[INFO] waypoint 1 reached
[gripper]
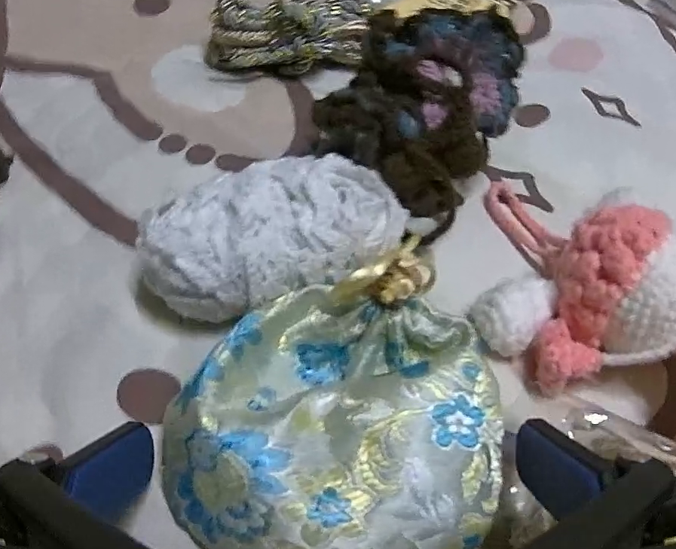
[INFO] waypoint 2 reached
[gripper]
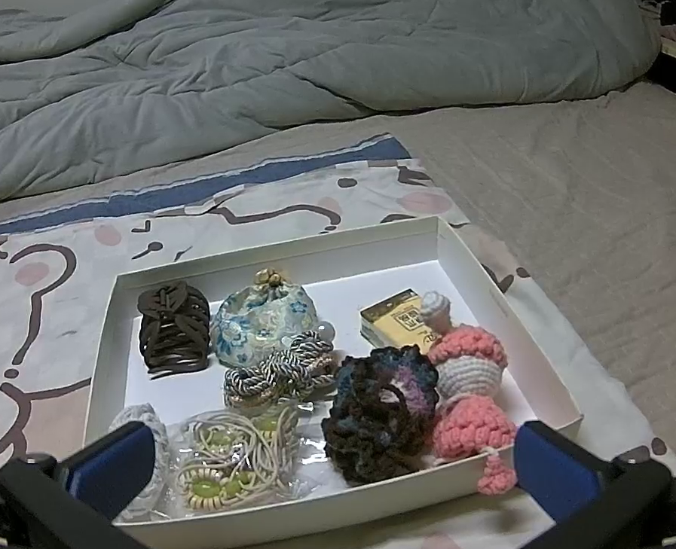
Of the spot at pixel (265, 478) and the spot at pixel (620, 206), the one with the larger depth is the spot at pixel (620, 206).
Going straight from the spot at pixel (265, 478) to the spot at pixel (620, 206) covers 552 mm.
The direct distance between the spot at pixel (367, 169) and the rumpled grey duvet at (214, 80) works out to 327 mm.
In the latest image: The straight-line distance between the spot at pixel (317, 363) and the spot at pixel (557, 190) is 443 mm.
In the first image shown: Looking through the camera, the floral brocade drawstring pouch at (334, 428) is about 132 mm away.
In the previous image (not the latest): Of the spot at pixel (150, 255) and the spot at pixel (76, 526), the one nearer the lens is the spot at pixel (76, 526).
